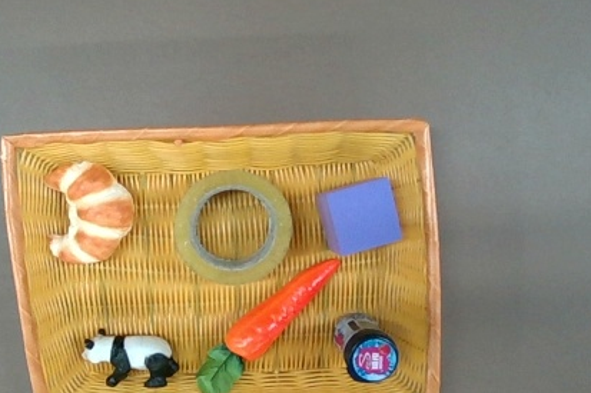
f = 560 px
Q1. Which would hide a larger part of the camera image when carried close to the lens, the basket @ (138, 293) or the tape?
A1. The basket

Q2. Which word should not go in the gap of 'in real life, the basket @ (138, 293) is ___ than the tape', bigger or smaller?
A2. Smaller

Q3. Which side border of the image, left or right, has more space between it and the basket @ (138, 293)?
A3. Right

